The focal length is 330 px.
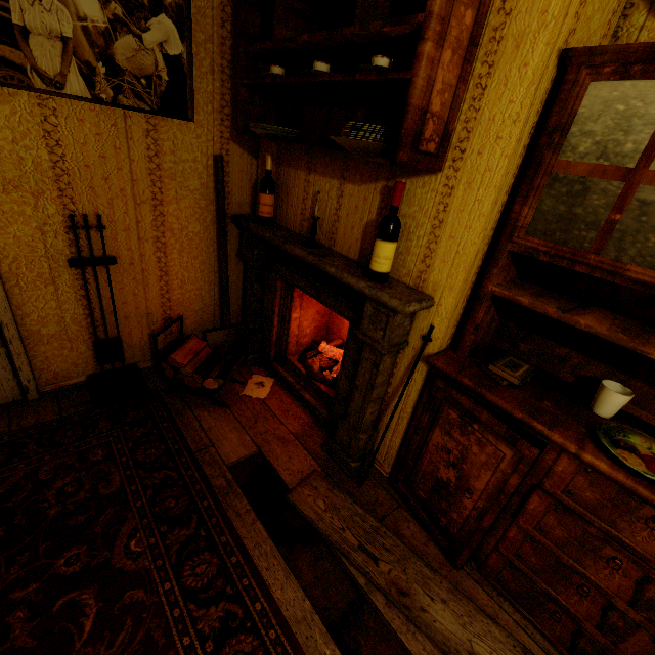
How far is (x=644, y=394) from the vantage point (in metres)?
1.43

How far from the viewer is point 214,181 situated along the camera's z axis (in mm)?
2363

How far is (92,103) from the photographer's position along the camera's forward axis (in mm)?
1779

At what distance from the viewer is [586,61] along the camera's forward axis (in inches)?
43.3

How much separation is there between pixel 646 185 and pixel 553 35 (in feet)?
1.91

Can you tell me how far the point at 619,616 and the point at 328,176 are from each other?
2417 mm

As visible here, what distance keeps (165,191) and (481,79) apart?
192 centimetres

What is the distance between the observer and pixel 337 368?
2.61 metres

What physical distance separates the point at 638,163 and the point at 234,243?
2.40 metres

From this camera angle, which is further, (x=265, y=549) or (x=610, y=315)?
(x=265, y=549)

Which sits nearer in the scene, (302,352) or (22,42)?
(22,42)

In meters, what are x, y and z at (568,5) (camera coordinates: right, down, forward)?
(0.78, -1.04, 1.06)

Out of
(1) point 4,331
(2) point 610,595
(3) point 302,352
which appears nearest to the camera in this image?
(2) point 610,595

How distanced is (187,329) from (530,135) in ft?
8.48

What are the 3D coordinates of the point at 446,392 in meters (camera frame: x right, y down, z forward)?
(0.58, 0.32, 1.61)

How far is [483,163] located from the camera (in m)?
1.31

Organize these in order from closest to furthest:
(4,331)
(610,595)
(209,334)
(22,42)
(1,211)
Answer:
(610,595) < (22,42) < (1,211) < (4,331) < (209,334)

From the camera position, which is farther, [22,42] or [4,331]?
[4,331]

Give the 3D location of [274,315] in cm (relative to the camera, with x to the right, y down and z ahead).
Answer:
(-43, -10, 267)

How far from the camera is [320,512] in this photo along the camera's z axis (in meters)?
1.80

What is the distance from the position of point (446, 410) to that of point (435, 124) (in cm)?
127

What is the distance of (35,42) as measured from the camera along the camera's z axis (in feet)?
5.10

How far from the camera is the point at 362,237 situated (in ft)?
6.11
